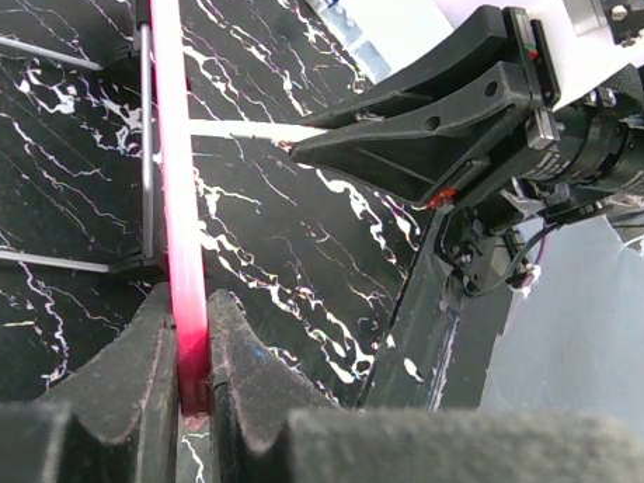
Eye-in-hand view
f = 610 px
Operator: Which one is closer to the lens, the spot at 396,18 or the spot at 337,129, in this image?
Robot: the spot at 337,129
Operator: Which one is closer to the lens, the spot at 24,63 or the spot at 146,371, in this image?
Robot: the spot at 146,371
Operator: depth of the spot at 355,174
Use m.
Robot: 0.36 m
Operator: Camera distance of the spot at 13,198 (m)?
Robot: 0.35 m
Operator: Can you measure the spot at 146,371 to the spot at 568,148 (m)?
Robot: 0.30 m
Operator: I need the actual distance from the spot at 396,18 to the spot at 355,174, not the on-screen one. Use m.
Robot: 0.35 m
